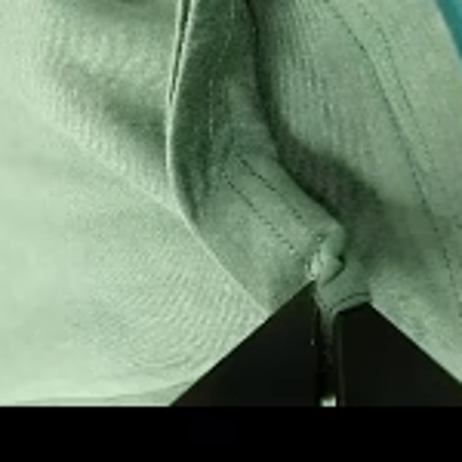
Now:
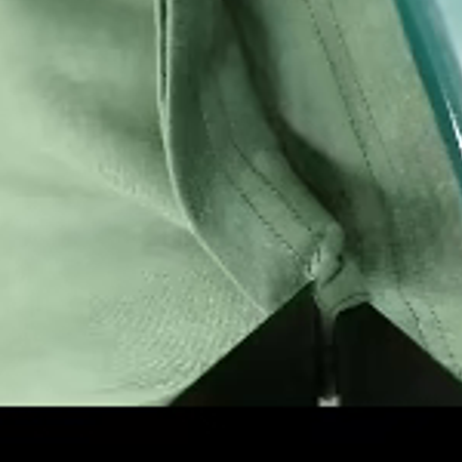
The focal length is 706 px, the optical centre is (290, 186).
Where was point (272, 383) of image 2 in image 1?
on the gripper
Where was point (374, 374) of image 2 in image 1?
on the gripper
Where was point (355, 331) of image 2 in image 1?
on the gripper
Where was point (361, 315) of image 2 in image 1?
on the gripper
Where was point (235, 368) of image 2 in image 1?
on the gripper
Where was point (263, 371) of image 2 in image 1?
on the gripper
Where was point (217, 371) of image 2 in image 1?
on the gripper
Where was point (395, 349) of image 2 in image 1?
on the gripper
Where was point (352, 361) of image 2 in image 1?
on the gripper
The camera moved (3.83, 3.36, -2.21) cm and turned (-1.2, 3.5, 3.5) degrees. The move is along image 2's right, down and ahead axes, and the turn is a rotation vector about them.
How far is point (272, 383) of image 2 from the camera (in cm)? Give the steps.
Same point in image 1: it moves with the camera, so can't triangulate
Depth by eye ≈ 11.5 cm
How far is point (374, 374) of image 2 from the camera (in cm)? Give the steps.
Same point in image 1: it moves with the camera, so can't triangulate
Depth by eye ≈ 11.7 cm
